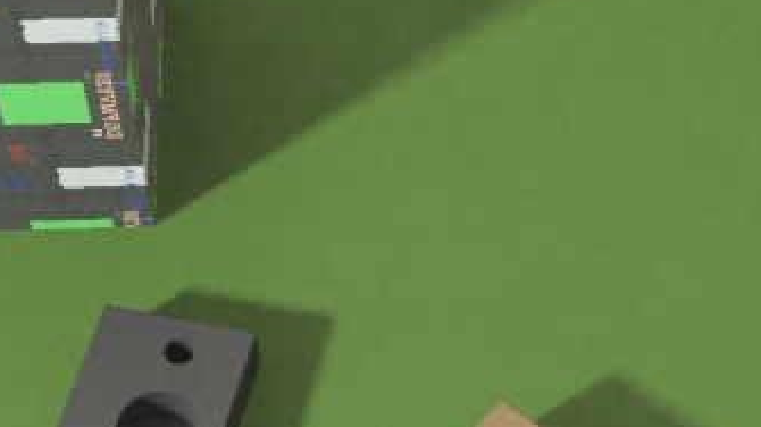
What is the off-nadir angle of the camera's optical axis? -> 37 degrees.
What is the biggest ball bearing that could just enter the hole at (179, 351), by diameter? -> 0.9 cm.
